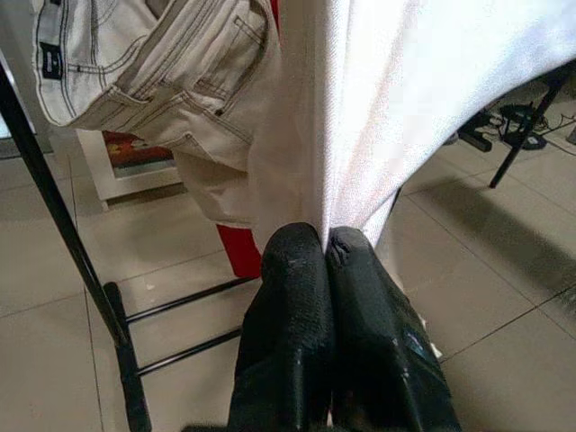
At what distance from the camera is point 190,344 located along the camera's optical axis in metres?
0.858

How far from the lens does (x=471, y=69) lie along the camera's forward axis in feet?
0.357

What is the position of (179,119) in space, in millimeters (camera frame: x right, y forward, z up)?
(-131, 429, 117)

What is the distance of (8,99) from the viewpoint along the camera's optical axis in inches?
17.14

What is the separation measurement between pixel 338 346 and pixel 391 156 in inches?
2.20

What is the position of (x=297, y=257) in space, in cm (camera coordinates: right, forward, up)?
(0.1, 7.1, -0.8)

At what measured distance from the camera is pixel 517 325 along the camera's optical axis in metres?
0.988

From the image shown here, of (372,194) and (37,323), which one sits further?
(37,323)

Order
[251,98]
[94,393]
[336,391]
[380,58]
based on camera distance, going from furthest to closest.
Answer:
[94,393], [251,98], [380,58], [336,391]

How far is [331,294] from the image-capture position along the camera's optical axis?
0.231ft

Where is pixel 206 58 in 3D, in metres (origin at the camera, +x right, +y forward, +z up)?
(-0.087, 0.373, 0.165)

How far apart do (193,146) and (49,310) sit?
2.339ft

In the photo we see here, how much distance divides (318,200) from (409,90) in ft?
0.145

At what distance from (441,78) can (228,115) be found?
0.356m

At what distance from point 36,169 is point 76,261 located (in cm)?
19.9

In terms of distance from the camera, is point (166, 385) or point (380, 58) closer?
point (380, 58)

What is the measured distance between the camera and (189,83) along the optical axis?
384mm

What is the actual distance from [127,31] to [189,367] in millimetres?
672

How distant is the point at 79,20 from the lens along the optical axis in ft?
1.472

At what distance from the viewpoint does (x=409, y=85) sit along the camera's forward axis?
99 mm

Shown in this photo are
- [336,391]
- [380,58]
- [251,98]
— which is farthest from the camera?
[251,98]

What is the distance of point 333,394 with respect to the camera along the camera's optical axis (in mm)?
65

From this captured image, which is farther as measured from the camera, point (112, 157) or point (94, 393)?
point (112, 157)
